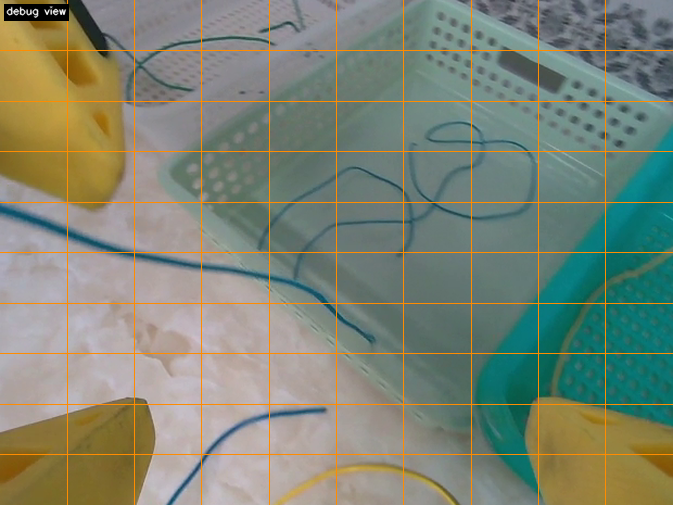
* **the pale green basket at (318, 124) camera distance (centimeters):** 40.0
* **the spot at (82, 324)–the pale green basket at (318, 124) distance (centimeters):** 25.8
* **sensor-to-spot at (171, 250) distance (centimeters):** 35.0
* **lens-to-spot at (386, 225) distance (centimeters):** 37.0
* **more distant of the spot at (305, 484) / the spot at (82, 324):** spot at (82, 324)
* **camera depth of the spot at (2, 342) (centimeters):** 30.3
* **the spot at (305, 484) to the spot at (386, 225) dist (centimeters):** 20.9
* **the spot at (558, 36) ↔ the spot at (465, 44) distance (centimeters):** 10.3
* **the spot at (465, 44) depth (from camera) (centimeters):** 42.6
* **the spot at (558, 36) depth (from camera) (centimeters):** 44.0
